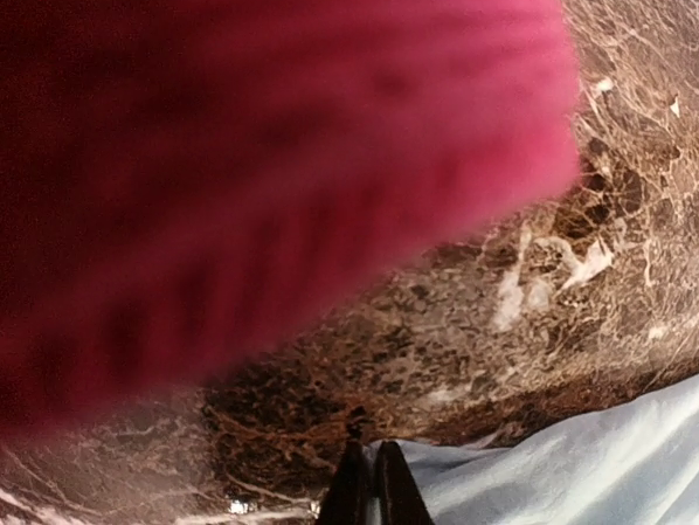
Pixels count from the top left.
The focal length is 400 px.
> If the goal is to get the cloth near (235, 139) nearer the photo's vertical midline, should I tap its right or left side?
left
> If the image were rotated 180 degrees, which side would the pale blue garment near (661, 457) be on, right or left?
left
